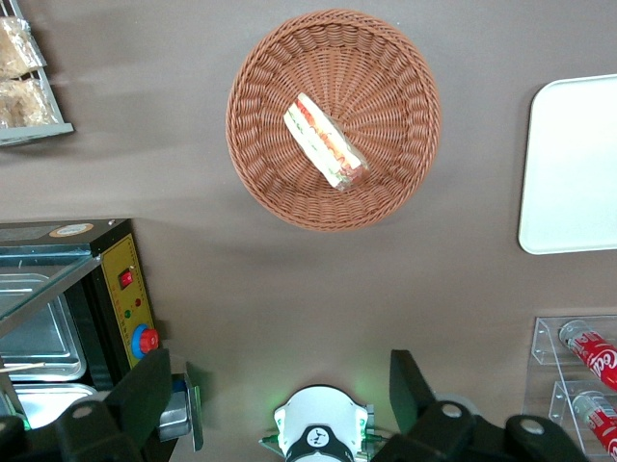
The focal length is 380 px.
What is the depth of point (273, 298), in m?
0.675
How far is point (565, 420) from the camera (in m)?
0.734
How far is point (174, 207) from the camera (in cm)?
62.1
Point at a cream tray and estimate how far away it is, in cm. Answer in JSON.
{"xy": [575, 164], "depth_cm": 55.9}
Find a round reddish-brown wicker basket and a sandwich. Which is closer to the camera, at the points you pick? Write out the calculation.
Round reddish-brown wicker basket: pixel (271, 182), depth ~ 57.3 cm
Sandwich: pixel (327, 142), depth ~ 47.4 cm
Compare the depths: 47.4 < 57.3
Answer: sandwich
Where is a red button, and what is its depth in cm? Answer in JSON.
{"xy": [126, 278], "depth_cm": 60.7}
